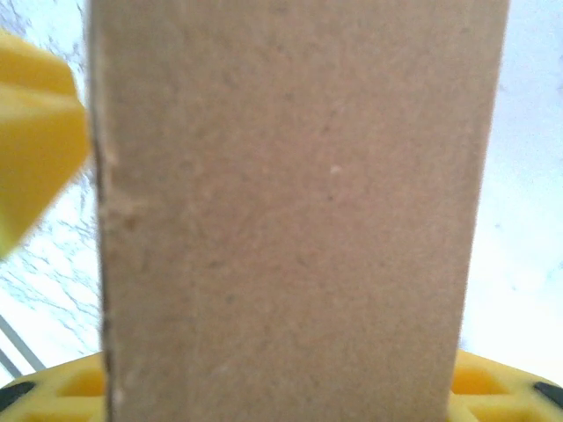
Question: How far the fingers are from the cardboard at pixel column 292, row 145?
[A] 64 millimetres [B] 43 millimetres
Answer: [A]

